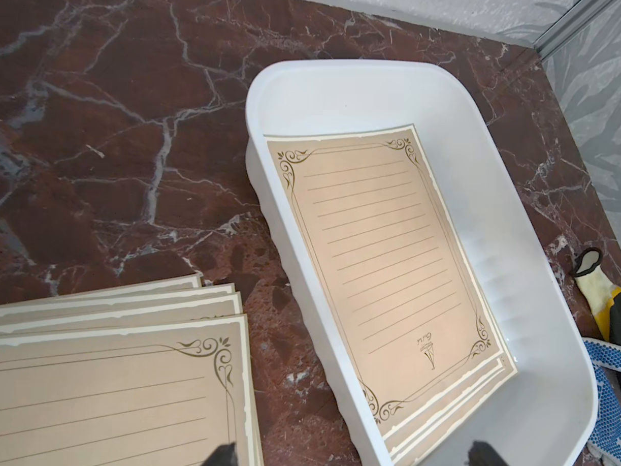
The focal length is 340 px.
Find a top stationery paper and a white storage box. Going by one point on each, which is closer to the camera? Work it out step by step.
Top stationery paper: at (414, 320), depth ≈ 32.3 cm
White storage box: at (306, 98), depth ≈ 27.5 cm
Compare the depths: 27.5 < 32.3
Closer to the camera: white storage box
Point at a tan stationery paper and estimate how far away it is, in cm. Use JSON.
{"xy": [38, 439], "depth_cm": 18.2}
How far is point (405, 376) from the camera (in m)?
0.30
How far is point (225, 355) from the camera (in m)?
0.23
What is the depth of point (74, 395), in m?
0.19
